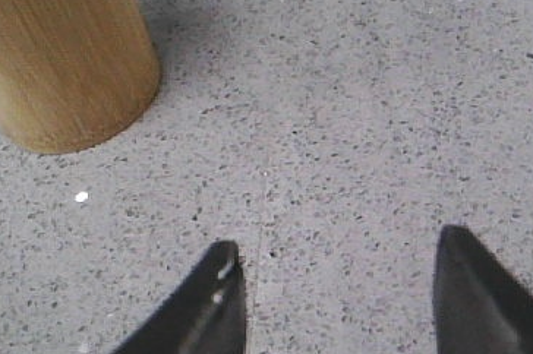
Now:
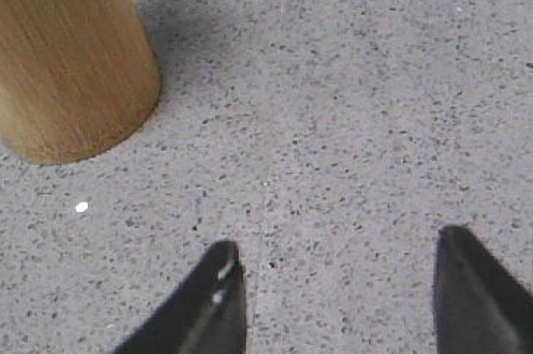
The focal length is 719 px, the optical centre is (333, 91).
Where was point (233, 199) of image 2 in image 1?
[233, 189]
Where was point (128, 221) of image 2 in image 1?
[128, 211]
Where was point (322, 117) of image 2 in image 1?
[322, 108]
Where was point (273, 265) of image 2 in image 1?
[273, 255]
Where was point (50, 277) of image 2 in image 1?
[50, 266]
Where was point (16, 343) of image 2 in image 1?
[17, 332]
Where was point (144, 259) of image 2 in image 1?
[144, 249]
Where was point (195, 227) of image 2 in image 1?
[195, 217]
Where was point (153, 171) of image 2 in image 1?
[152, 161]
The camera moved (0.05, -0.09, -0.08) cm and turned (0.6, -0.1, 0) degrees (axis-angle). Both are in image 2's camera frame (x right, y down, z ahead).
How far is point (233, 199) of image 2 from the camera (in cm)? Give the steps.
Match in image 1: (233, 189)
Lens distortion: small
Corrected for the turn = (233, 189) rotated by (-0.6, 0.1, 0) degrees = (234, 197)
Parallax in y = 197 - 199 = -2 px, too small to triangulate
Estimated depth ≈ 30.2 cm
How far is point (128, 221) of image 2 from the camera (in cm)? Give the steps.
Match in image 1: (128, 211)
Lens distortion: small
Corrected for the turn = (128, 211) rotated by (-0.6, 0.1, 0) degrees = (129, 219)
Parallax in y = 219 - 221 = -2 px, too small to triangulate
Estimated depth ≈ 29.9 cm
